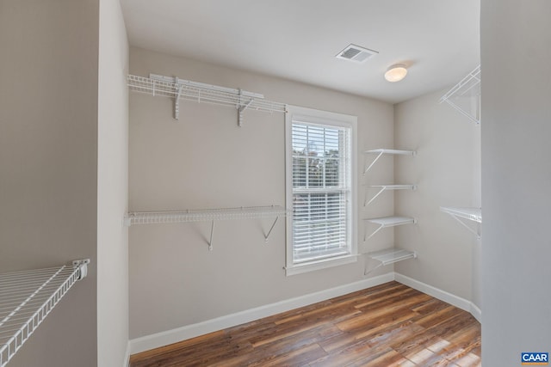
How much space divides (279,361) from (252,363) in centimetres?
20

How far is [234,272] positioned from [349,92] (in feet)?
7.87

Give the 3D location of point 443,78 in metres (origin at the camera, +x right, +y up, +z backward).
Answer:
(1.74, 1.09, -2.44)

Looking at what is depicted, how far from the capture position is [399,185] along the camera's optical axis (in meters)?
3.16

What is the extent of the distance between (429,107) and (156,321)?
11.8 ft

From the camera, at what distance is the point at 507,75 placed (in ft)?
2.82

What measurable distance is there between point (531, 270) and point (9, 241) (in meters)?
1.76

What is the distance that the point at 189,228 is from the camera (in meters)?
2.04

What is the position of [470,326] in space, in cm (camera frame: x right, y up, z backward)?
(184, -135, -222)

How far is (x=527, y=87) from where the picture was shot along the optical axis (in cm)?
78

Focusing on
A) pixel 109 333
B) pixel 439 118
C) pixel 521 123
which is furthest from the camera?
pixel 439 118

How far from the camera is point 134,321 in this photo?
6.07 ft

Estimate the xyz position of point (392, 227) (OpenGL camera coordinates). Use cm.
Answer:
(161, -61, -327)

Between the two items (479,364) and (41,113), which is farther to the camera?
(479,364)

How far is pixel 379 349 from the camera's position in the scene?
6.29ft

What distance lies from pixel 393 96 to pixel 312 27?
1808 mm

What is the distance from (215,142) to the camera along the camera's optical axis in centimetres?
213

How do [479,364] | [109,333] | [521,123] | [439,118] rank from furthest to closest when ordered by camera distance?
[439,118] > [479,364] > [109,333] > [521,123]

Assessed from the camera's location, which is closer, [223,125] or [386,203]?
[223,125]

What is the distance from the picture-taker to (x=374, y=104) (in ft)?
10.2

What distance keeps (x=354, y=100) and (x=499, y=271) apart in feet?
8.09

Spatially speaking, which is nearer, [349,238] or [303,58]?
[303,58]

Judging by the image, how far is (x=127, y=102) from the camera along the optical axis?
1.80m
